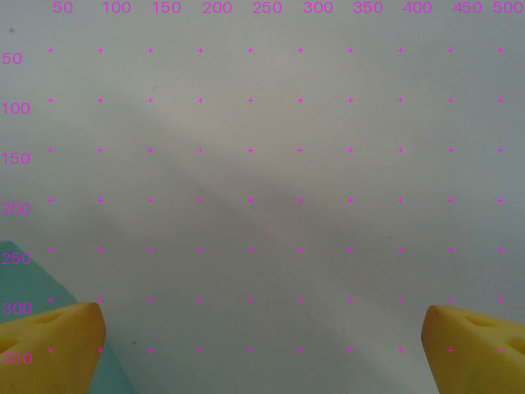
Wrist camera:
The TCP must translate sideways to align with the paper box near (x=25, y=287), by 15.7 cm to the left.
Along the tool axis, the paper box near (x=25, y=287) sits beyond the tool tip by 9.1 cm.
